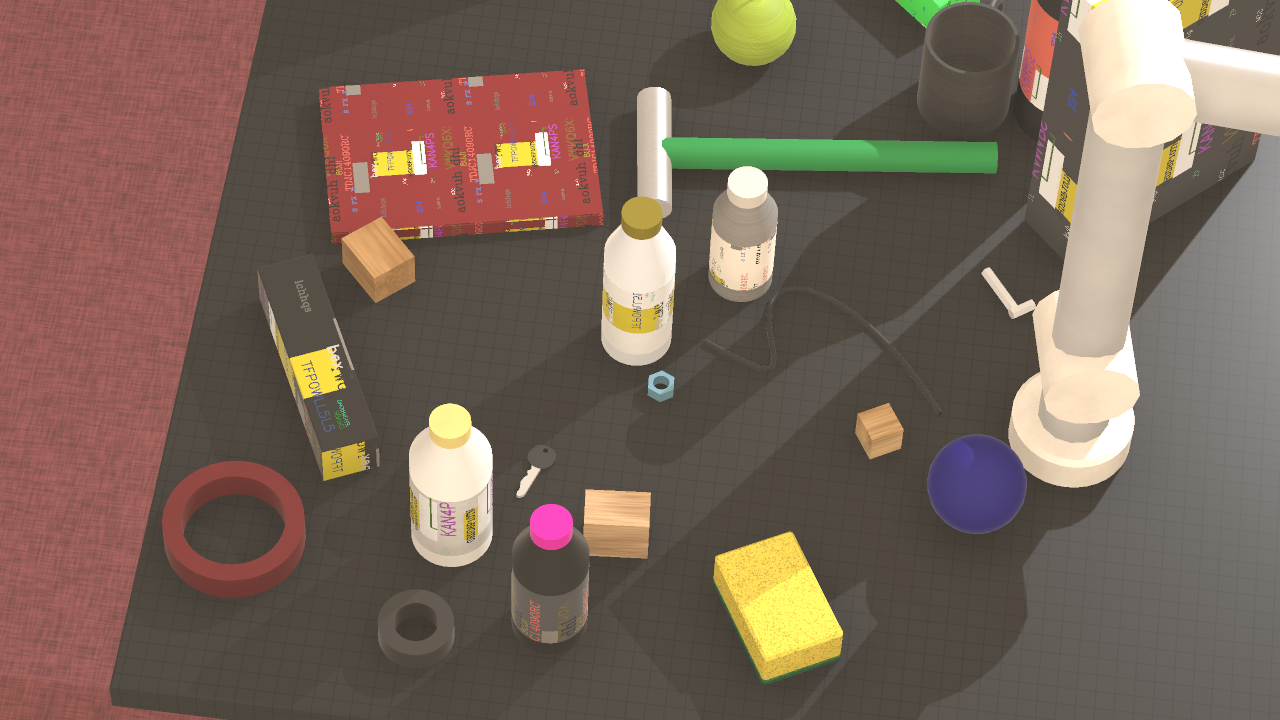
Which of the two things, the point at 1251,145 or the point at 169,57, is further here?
the point at 169,57

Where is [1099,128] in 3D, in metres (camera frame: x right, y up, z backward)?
(0.303, 0.153, -2.750)

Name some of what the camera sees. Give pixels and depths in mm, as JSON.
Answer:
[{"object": "hex key", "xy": [1006, 296], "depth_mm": 3190}]

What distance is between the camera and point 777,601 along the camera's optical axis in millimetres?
2994

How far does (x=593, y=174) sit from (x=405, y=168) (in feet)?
0.479

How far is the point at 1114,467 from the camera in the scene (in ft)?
10.157

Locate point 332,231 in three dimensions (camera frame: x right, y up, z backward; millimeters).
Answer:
(-236, 99, -3200)

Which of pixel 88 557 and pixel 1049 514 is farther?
pixel 88 557

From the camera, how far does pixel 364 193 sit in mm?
3221

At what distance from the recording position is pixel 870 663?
3.010m

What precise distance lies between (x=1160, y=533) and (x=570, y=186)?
0.533 m

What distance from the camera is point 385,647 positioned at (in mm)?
2993

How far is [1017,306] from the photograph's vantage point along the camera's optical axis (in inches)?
125.38

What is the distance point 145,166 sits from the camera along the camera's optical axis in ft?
14.292

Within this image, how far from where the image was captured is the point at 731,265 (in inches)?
124.14

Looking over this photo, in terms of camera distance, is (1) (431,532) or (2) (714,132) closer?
(1) (431,532)

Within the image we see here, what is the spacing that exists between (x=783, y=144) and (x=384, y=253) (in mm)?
328

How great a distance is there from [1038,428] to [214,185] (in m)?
1.476
